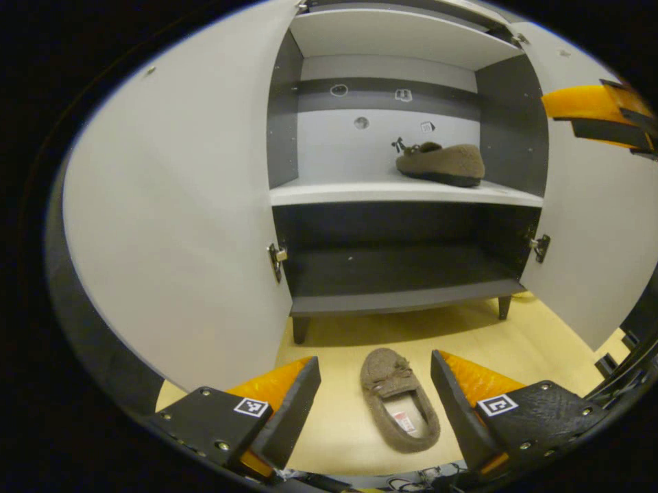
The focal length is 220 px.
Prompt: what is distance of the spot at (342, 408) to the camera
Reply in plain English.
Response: The spot at (342, 408) has a depth from the camera of 25.5 cm.

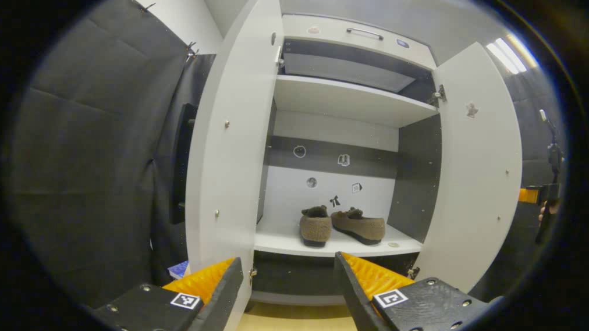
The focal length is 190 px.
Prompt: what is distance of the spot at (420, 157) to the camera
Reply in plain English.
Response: The spot at (420, 157) has a depth from the camera of 49.1 cm.

